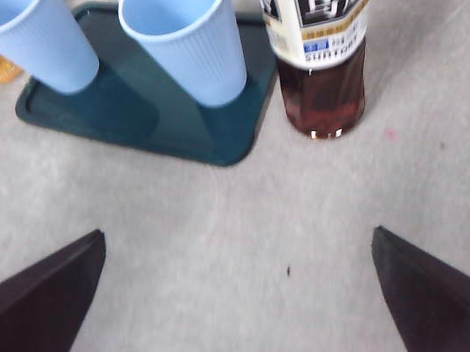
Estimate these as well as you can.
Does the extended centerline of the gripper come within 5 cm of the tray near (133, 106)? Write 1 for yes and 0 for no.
0
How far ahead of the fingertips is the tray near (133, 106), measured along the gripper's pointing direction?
27.2 cm
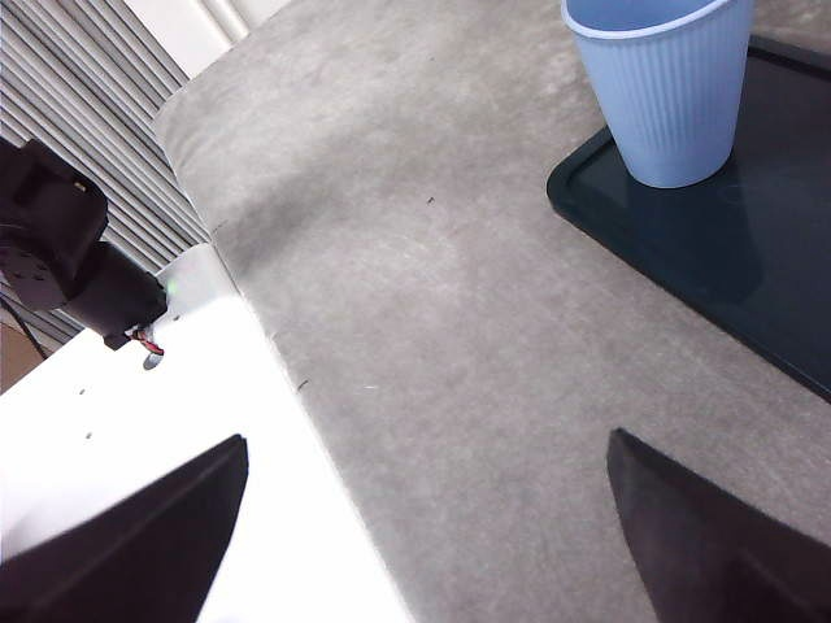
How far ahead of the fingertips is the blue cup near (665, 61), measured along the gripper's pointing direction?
16.9 cm
